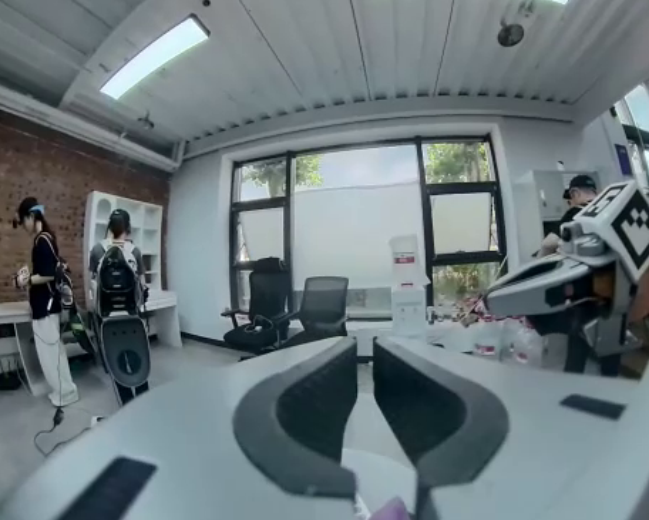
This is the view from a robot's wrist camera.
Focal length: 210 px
Query: is the spot at pixel (x=481, y=164) more distant from the lens than the spot at pixel (x=504, y=342)
Result: Yes.
Query: From the camera, how far is the spot at pixel (x=518, y=342)? Round it. Tell me briefly.
Result: Its depth is about 1.4 metres.
Query: What is the distance between the camera and the spot at pixel (x=329, y=257)? Round it. Tell me briefly.
Result: Estimated at 2.7 metres.
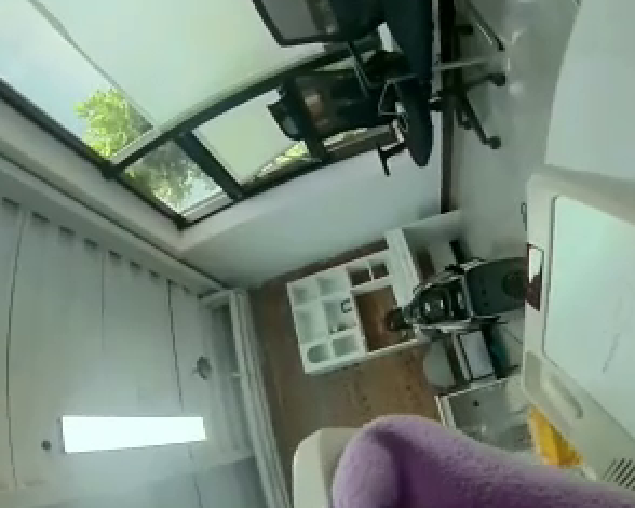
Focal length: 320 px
Query: is the spot at pixel (x=130, y=463) more distant from the lens than the spot at pixel (x=430, y=405)
Result: No.
Query: From the camera, how far is the spot at pixel (x=188, y=487)? Round it. Tell me briefly.
Result: Its depth is about 2.2 metres.
Query: What is the distance between the camera and the spot at pixel (x=68, y=282)? Round it. Tell me briefly.
Result: Estimated at 2.2 metres.
